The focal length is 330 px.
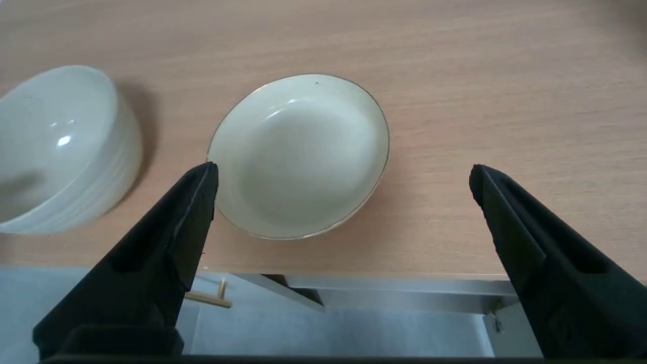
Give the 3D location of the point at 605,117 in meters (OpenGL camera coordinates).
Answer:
(0.207, 0.046, -0.244)

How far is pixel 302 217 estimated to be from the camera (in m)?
0.248

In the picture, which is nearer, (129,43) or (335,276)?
(335,276)

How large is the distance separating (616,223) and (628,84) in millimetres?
123

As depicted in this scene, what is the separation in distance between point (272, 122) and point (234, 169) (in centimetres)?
5.6

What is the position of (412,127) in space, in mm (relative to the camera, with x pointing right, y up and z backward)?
(73, 43, -271)

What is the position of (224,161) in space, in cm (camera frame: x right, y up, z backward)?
(-8.2, 1.6, -27.7)

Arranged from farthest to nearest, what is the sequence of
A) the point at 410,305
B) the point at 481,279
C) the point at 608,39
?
the point at 410,305, the point at 608,39, the point at 481,279

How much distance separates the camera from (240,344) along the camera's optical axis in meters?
0.954

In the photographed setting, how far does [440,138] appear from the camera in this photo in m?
0.262

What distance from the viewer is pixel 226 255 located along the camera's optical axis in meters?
0.244

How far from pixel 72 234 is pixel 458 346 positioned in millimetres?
861

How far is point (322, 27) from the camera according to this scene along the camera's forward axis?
361 millimetres

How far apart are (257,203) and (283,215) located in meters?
0.026

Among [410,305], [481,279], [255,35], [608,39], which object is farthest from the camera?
[410,305]

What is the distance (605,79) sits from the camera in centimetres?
26.1

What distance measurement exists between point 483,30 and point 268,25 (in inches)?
9.00

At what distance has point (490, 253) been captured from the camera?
0.211 metres

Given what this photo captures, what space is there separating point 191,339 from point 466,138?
1013mm

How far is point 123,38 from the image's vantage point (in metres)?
0.429

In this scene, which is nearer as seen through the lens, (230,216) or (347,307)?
(230,216)

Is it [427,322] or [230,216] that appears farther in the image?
[427,322]

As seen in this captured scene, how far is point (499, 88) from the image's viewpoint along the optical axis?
27.5 centimetres
